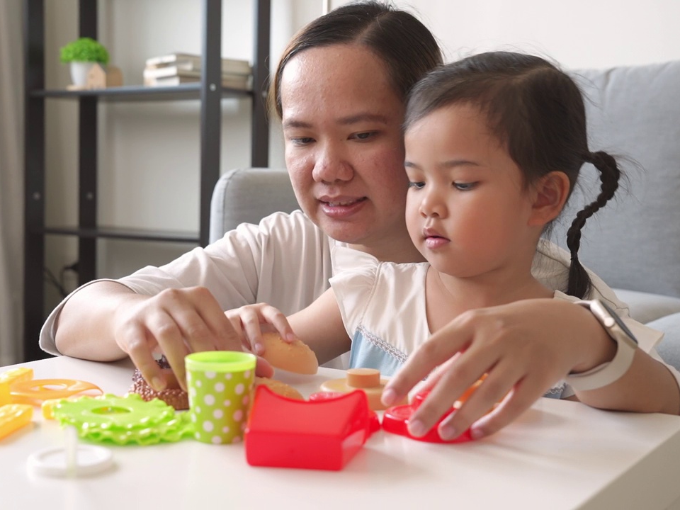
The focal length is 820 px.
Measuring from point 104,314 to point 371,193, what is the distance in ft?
1.26

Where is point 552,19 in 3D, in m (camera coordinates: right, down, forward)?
(0.66, -0.73, 2.57)

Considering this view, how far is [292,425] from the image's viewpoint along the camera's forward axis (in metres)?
0.55

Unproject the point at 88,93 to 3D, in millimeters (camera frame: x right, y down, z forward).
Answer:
(-931, -600, 3058)

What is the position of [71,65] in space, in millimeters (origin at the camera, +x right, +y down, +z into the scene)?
(-1025, -723, 3148)

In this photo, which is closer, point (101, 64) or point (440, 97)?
point (440, 97)

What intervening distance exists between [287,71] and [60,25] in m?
2.60

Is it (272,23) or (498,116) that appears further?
(272,23)

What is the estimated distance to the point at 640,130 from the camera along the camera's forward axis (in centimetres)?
219

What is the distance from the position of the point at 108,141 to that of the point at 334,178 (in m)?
2.56

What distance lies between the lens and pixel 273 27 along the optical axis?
310 centimetres

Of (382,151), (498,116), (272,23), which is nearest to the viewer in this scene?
(498,116)

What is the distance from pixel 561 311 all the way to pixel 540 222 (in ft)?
1.07

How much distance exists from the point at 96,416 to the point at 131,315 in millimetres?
186

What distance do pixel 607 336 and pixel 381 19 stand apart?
0.67 meters

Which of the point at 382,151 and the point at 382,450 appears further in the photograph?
the point at 382,151

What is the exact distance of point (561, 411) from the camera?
0.70m

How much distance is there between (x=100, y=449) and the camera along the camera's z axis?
557 mm

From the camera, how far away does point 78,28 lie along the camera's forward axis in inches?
135

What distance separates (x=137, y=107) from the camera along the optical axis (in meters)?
3.34

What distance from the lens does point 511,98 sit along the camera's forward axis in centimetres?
92

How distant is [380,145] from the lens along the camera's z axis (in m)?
1.09

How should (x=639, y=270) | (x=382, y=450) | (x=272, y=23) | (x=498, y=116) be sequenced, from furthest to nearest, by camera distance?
(x=272, y=23) → (x=639, y=270) → (x=498, y=116) → (x=382, y=450)
